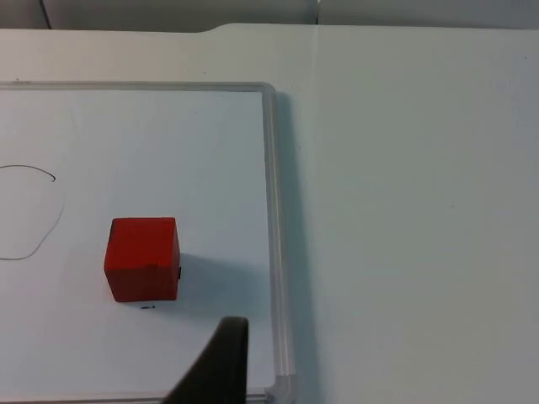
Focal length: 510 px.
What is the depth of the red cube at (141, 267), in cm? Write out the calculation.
Physical size ~ 6.6 cm
Edges: (141, 218), (142, 301)
Apparent size = sqrt((142 - 141)**2 + (301 - 218)**2) = 83 px
Depth = focal length * physical size / apparent size = 510 * 6.6 / 83 = 40.6 cm
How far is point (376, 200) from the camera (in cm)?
50.8
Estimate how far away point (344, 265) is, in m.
0.455
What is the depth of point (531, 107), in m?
0.617
